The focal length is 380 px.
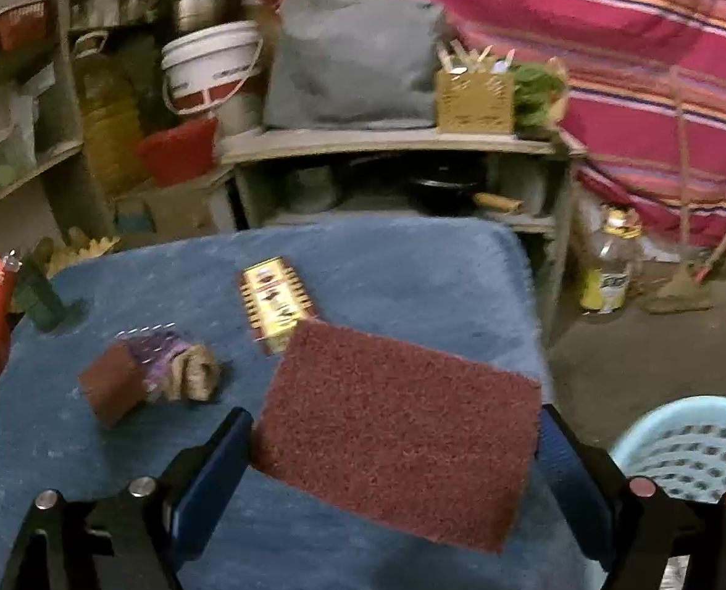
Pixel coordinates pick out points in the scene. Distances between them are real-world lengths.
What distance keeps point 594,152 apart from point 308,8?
92.2 cm

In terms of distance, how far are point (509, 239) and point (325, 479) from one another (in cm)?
43.7

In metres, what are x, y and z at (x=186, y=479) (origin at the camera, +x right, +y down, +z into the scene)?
(-0.042, 0.042, 0.074)

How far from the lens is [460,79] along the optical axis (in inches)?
25.71

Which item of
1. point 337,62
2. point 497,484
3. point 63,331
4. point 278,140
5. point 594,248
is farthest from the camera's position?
point 594,248

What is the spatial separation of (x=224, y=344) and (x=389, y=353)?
0.270 m

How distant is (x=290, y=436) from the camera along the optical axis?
0.109 m

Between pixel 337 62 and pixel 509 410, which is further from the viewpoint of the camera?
pixel 337 62

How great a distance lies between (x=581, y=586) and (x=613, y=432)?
76.2 centimetres

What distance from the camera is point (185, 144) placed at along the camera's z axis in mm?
765

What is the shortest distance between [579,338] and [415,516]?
1.053 meters

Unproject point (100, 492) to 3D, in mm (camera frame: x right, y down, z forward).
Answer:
(-210, 151, 216)

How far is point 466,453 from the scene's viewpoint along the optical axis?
9.9cm

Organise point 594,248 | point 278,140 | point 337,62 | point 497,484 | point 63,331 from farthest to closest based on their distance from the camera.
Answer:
point 594,248, point 278,140, point 337,62, point 63,331, point 497,484

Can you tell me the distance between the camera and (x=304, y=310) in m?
0.336

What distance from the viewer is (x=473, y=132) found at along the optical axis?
699 mm

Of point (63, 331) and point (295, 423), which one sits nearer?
point (295, 423)

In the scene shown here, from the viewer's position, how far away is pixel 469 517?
0.090 meters

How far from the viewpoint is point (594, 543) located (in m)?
0.058

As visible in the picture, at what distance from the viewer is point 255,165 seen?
33.79 inches

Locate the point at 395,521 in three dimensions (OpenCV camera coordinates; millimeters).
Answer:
(8, 63, 93)

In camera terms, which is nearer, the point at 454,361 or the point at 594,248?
the point at 454,361
